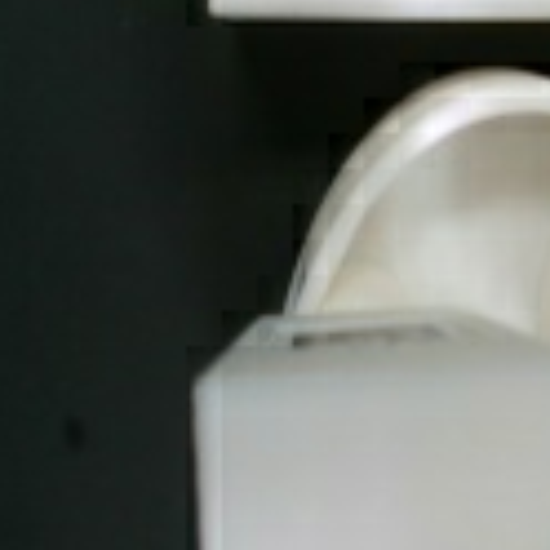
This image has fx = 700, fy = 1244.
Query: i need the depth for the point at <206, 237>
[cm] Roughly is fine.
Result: In camera coordinates, the point at <206, 237> has a depth of 16 centimeters.
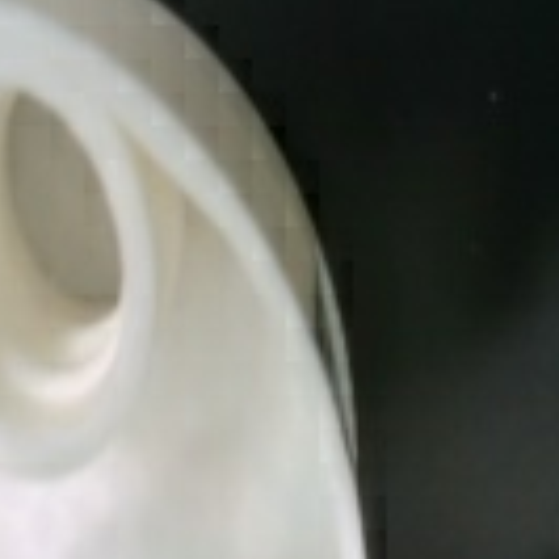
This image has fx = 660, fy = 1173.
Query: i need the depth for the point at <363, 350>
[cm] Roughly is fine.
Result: In camera coordinates, the point at <363, 350> has a depth of 11 centimeters.
